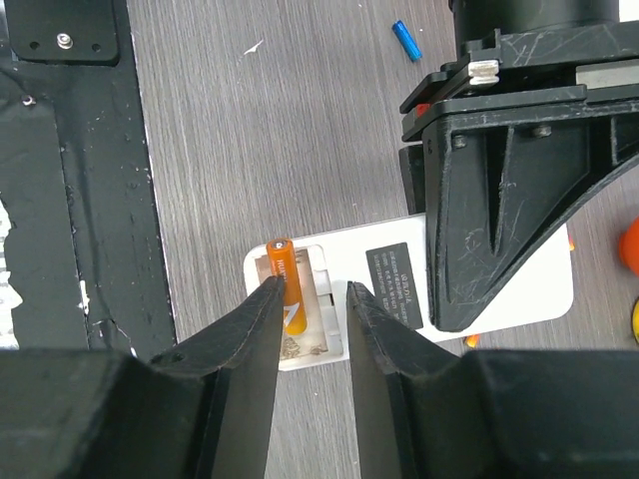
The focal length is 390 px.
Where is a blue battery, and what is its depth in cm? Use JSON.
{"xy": [402, 34], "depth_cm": 39.6}
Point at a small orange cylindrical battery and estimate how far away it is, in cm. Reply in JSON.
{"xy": [281, 249], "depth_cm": 15.2}
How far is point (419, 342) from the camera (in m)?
0.09
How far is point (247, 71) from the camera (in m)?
0.34
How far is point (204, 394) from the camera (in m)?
0.05
